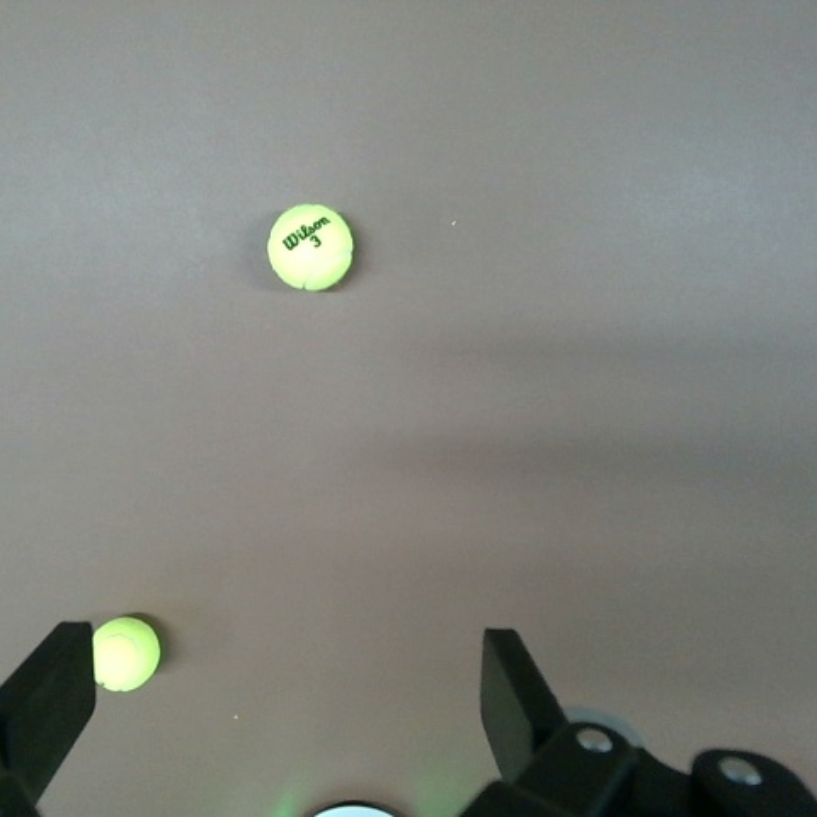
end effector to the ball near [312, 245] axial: 369 mm.
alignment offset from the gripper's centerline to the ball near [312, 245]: 5 mm to the left, 164 mm up.
